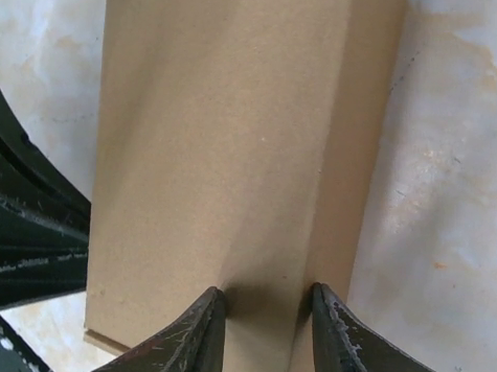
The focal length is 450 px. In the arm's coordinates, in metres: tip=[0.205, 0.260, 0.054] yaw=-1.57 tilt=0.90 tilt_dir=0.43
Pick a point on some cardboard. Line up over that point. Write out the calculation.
Cardboard: at (248, 61)
Spot straight below the gripper: (268, 294)
Error right in the image: about -0.001 m
Error up in the image: about 0.072 m
Image right, in the arm's axes = (cos(yaw), sin(yaw)) = (cos(-1.57), sin(-1.57)) = (0.001, -1.000)
Image up, in the arm's axes = (-sin(yaw), cos(yaw)) = (1.000, 0.001)
Move = error right * image right + error up * image up = -0.001 * (0.001, -1.000) + 0.072 * (1.000, 0.001) = (0.072, 0.001) m
Target = tip + move = (0.205, 0.260) + (0.072, 0.001) = (0.277, 0.261) m
Length of the move = sqrt(0.072^2 + 0.001^2) = 0.072 m
Lined up to begin with (within 0.02 m)? 0.072 >= 0.02, so no
